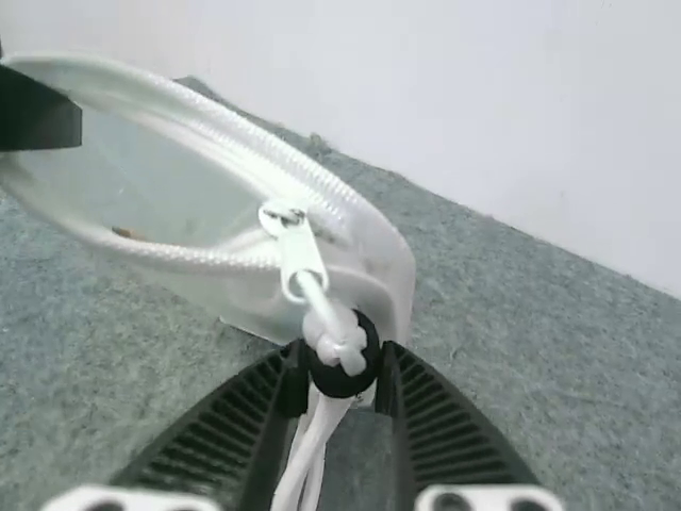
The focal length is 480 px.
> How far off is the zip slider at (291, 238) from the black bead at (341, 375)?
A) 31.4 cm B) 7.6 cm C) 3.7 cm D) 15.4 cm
C
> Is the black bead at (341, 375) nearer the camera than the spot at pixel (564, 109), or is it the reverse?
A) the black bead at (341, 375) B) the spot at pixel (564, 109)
A
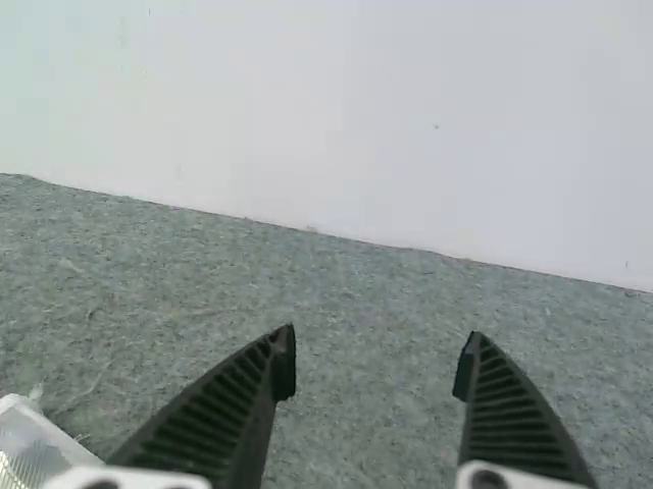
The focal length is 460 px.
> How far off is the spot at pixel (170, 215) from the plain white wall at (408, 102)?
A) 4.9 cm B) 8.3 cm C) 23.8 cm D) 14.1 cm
C
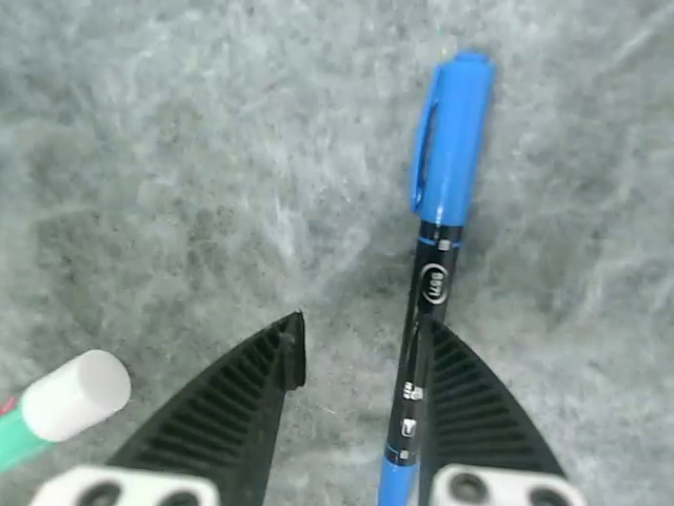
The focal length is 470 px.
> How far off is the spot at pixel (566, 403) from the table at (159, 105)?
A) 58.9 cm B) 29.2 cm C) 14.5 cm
C
